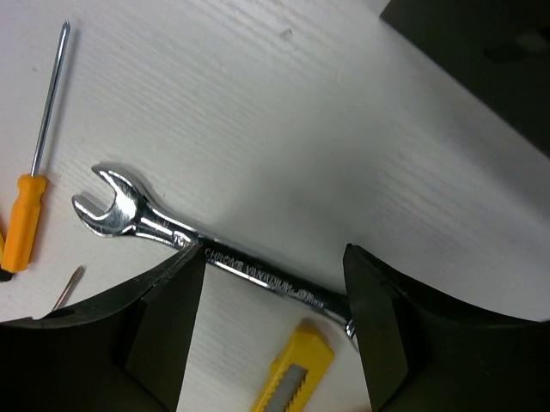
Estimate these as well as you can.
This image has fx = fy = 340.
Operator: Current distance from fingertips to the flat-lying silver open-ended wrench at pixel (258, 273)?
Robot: I'd put it at 0.5 in.
